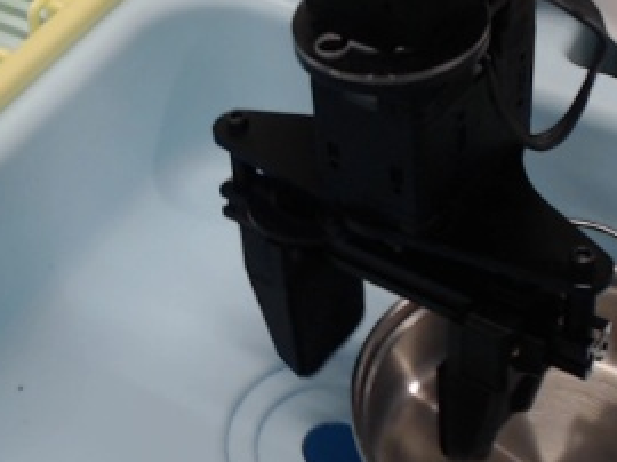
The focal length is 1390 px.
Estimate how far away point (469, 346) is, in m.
0.300
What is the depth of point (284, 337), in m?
0.350
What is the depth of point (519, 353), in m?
0.301
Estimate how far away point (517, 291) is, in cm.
29.6
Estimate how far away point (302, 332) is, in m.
0.348
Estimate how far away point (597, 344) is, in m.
0.298
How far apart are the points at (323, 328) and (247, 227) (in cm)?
4.1
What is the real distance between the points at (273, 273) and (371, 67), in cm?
8.1
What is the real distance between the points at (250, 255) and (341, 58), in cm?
7.9
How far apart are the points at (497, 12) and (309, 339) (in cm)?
10.5
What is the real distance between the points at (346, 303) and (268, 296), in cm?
2.8
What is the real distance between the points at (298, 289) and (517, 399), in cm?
5.9
